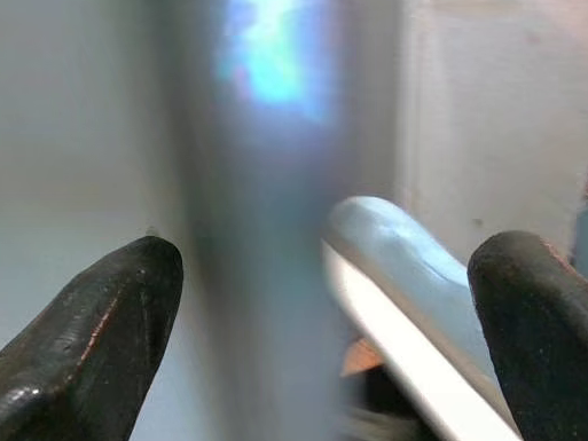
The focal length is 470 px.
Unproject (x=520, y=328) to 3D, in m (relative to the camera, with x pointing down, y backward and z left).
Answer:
(0.018, -0.079, -0.039)

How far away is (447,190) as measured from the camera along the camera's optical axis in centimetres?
84.8

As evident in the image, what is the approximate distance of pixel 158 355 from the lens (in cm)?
8.5

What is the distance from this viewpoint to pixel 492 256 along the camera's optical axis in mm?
90

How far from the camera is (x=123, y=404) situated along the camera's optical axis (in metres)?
0.07

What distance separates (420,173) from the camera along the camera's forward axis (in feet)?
2.85

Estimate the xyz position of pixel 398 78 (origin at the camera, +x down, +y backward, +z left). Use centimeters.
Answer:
(-24.0, -79.7, -17.6)

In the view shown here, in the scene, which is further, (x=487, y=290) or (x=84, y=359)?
(x=487, y=290)

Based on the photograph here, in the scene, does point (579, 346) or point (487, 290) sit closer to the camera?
point (579, 346)

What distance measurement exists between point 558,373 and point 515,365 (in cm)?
1.2

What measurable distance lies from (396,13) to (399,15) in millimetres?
15

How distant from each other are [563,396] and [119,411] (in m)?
0.07

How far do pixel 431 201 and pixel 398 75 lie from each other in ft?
0.78

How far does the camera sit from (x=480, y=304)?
93 mm

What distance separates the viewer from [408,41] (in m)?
0.78

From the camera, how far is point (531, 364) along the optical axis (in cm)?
7.6

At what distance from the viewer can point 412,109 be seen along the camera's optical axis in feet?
2.74

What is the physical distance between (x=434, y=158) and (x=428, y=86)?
12.6 cm

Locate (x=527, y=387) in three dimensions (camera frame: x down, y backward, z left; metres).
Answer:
(0.028, -0.078, -0.039)

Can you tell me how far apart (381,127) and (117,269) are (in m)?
0.75
